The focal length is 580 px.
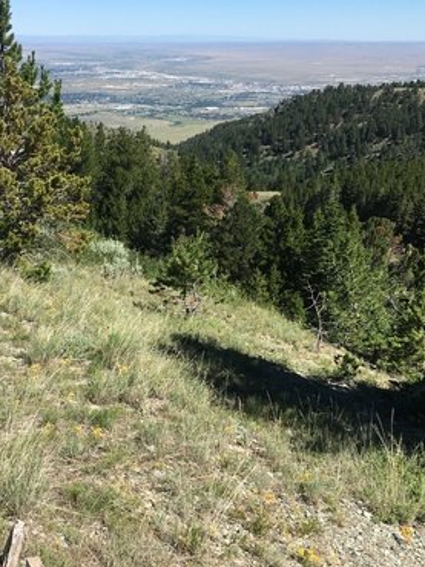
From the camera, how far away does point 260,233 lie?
5431 centimetres

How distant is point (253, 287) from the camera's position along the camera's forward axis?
44281mm

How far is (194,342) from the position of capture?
11.0m

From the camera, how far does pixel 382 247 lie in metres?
61.0

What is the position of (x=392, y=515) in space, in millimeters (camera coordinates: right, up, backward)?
(1696, -2205, -5634)

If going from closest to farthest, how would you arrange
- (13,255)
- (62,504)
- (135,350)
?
(62,504) → (135,350) → (13,255)

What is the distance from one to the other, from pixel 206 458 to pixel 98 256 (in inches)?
659

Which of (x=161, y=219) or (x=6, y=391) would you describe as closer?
(x=6, y=391)

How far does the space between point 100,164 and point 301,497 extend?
5687 centimetres

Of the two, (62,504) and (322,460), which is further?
(322,460)

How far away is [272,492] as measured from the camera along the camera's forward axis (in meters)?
5.52

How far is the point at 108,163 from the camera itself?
59.6 m

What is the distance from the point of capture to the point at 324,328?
2892cm

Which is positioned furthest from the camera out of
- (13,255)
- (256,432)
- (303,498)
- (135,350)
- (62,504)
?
(13,255)

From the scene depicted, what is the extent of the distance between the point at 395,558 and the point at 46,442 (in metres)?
3.15

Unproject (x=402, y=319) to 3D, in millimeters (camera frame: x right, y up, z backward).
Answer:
(5502, -1046, -17286)

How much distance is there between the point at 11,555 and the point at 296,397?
22.3ft

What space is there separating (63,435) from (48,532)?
144 cm

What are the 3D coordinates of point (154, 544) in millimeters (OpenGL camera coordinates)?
(-435, -1944, -4292)

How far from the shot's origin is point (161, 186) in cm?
6149

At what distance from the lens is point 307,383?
451 inches

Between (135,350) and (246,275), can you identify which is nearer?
(135,350)

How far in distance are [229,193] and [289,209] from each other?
874 centimetres
